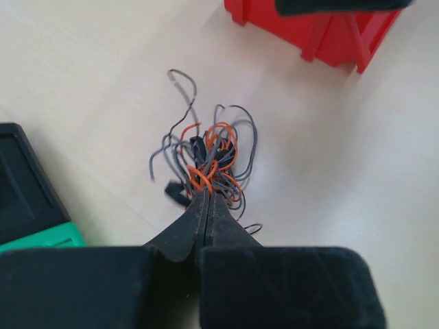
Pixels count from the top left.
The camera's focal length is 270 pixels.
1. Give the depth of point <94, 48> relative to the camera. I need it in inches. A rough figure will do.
Approximately 12 in.
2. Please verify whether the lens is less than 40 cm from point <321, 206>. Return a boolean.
True
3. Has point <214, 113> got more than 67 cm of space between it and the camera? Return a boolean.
False
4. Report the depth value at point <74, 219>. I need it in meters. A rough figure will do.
It's about 0.27 m away.
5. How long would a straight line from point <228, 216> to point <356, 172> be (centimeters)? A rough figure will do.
Approximately 20 cm.
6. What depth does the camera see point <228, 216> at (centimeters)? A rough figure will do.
It's about 10 cm away.
